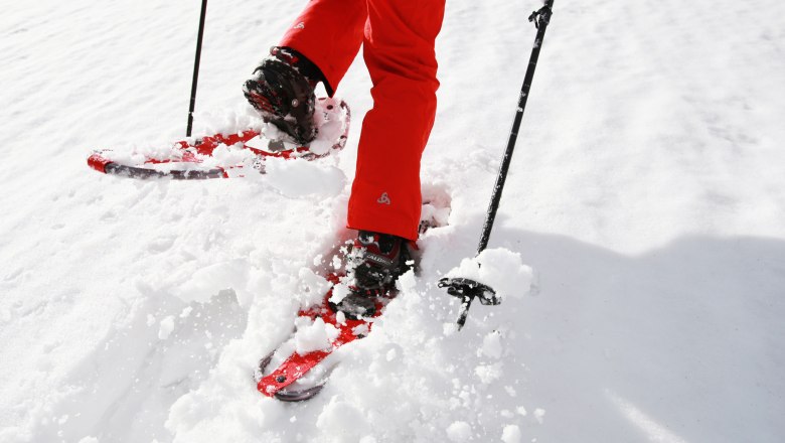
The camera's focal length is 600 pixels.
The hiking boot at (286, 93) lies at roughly 1.56 m from the camera.
